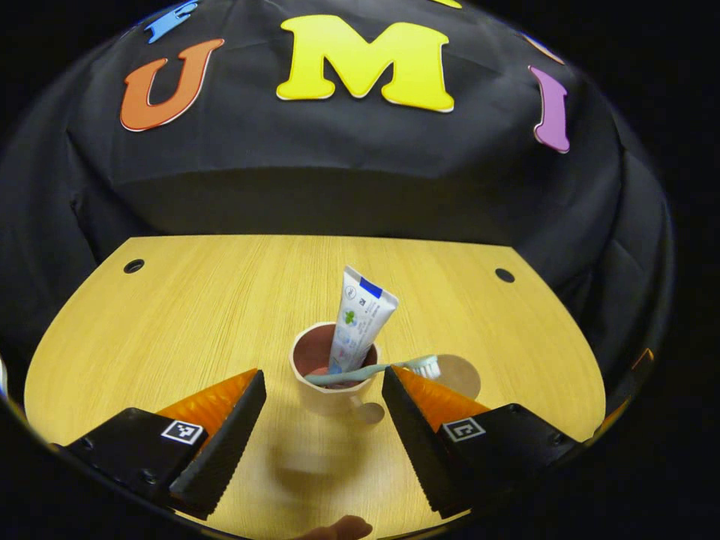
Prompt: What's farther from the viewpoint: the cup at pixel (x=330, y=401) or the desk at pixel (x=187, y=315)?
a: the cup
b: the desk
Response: b

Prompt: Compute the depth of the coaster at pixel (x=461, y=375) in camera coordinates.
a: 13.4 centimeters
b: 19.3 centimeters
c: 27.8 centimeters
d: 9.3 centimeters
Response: c

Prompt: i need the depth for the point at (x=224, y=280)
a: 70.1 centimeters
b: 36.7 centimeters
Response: b

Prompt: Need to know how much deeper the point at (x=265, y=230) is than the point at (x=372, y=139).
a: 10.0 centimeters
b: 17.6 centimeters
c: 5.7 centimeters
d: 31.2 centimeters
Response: a

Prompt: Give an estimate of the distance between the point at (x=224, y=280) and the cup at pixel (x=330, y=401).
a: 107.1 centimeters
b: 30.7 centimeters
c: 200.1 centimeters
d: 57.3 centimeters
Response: b

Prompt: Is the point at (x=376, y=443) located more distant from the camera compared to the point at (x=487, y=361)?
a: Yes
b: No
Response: b

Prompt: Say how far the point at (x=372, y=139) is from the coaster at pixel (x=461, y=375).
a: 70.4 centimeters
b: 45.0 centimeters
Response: b

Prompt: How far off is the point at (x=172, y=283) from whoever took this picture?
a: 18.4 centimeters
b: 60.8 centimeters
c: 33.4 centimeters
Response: c

